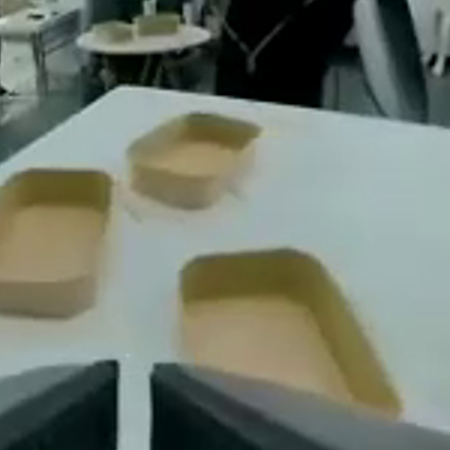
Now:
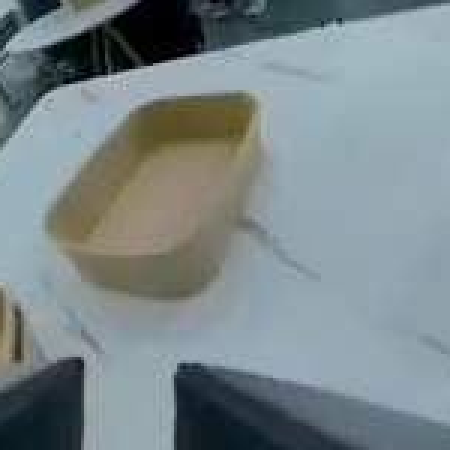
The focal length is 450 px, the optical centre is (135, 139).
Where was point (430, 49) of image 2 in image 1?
[389, 142]
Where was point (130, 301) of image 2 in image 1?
[172, 204]
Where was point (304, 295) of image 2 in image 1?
[266, 224]
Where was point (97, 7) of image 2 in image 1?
[163, 37]
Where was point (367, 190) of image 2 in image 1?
[316, 194]
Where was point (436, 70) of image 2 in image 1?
[385, 154]
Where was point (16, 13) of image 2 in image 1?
[81, 13]
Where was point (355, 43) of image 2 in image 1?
[345, 124]
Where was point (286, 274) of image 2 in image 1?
[260, 214]
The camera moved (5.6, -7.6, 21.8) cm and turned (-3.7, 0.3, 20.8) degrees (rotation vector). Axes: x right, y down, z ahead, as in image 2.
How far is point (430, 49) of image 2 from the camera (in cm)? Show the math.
Match in image 1: (389, 142)
Lens distortion: too large to triangulate
Depth ≈ 36.5 cm
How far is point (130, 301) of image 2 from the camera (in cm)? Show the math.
Match in image 1: (172, 204)
Lens distortion: too large to triangulate
Depth ≈ 26.3 cm
